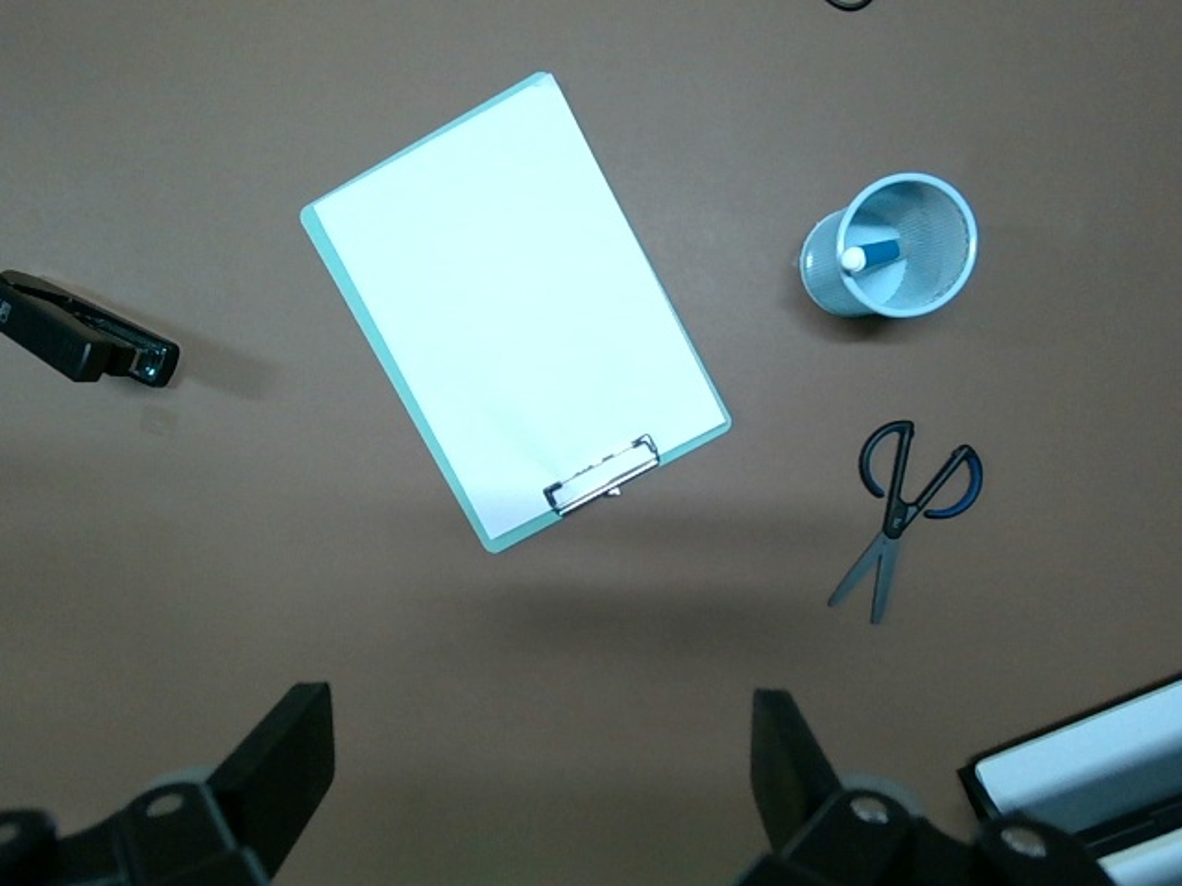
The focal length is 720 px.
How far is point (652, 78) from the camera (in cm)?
53.8
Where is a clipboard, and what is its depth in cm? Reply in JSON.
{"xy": [482, 253], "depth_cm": 55.3}
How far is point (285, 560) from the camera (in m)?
0.584
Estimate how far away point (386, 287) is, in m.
0.558
